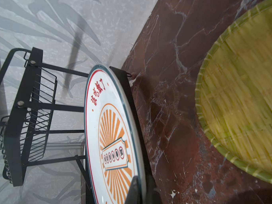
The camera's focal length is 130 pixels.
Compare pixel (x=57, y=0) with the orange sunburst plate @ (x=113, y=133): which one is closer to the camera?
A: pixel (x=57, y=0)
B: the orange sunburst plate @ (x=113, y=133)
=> B
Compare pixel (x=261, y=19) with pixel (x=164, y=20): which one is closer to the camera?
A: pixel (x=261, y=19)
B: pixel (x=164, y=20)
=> A
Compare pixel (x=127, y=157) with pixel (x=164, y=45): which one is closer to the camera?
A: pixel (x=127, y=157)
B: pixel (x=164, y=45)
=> A
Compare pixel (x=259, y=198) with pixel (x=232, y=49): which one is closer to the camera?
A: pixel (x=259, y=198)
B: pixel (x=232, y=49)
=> A
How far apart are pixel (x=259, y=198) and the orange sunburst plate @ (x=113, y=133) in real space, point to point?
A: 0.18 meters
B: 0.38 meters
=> A
